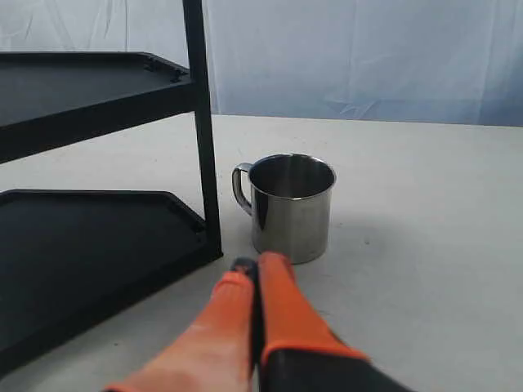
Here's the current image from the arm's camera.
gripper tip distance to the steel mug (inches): 9.4
